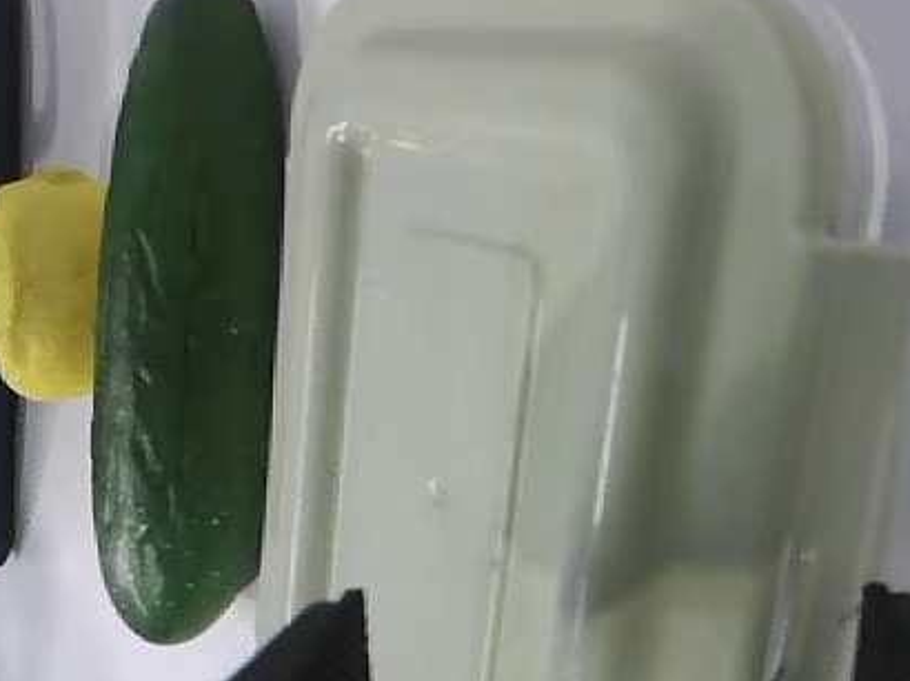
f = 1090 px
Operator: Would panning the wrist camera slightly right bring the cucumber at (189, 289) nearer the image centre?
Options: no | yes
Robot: no
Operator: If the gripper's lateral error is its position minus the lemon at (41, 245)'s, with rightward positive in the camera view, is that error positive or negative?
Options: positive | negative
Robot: positive
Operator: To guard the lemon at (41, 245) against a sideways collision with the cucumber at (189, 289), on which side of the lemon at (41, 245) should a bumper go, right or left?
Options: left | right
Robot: right
